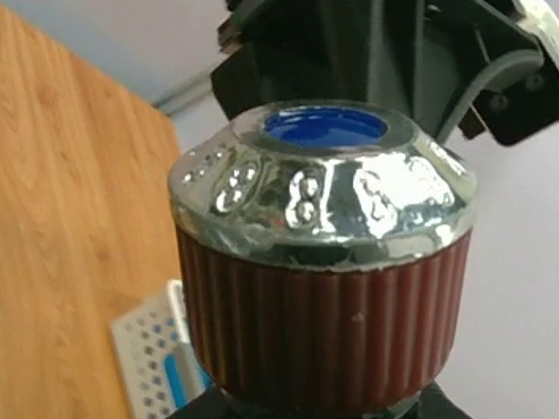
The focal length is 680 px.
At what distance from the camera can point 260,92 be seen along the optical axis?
0.695 ft

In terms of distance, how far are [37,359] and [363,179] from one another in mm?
542

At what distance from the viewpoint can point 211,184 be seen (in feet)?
0.265

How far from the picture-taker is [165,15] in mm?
913

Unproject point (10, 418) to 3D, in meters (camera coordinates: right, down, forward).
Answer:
(-0.195, 0.153, 0.510)

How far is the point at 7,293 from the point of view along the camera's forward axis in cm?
57.2

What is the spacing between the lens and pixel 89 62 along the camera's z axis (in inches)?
36.74

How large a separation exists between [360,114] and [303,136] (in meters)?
0.013

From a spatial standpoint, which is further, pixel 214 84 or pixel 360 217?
pixel 214 84

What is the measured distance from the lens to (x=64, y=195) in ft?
2.336

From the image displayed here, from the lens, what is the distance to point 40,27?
0.862 meters

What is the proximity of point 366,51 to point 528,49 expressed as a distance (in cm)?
9.4

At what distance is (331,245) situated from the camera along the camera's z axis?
0.074 metres

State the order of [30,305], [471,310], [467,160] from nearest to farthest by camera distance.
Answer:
1. [30,305]
2. [471,310]
3. [467,160]

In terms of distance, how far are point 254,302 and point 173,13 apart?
88.3 cm

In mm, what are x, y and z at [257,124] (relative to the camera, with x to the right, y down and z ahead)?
(-2, -11, 90)

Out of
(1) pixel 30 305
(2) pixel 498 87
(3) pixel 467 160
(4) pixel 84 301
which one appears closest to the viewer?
(2) pixel 498 87

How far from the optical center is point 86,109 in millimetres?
837

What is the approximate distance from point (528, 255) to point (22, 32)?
0.622 m

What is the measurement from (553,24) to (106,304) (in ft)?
1.719

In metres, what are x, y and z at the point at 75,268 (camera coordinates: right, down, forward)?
(-0.191, 0.057, 0.670)

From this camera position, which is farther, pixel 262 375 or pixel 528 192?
pixel 528 192

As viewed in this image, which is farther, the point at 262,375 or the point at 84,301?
the point at 84,301
